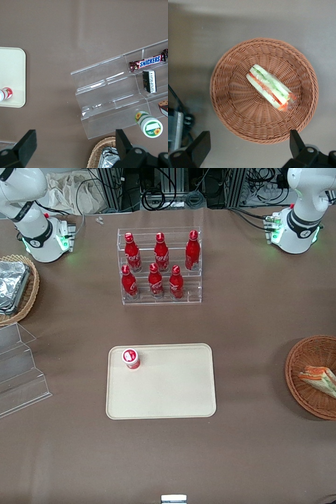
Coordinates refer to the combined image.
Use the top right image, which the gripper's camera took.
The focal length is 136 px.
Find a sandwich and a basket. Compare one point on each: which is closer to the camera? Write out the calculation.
Sandwich: pixel (271, 87), depth ≈ 31.0 cm
Basket: pixel (227, 105), depth ≈ 41.3 cm
Depths: 31.0 < 41.3
Closer to the camera: sandwich
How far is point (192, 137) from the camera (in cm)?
47.2
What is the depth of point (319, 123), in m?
0.43
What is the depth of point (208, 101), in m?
0.44
